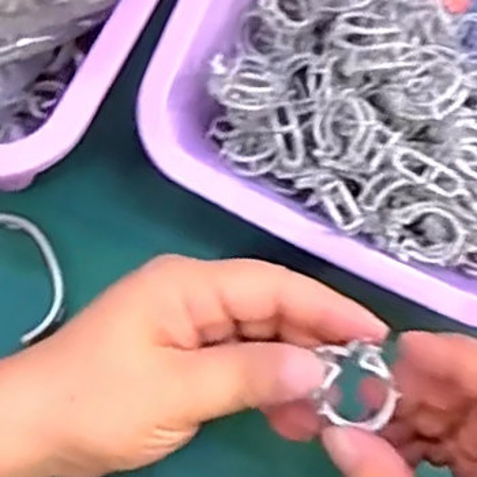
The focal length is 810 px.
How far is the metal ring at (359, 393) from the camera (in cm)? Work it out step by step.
Opposite edges: (358, 340), (358, 429)
Physical span ≈ 2.9 cm
Apparent span = 429 − 340 = 89 px
Distance from the camera = focal length × physical span / apparent span = 810 × 2.9 / 89 = 26.4 cm
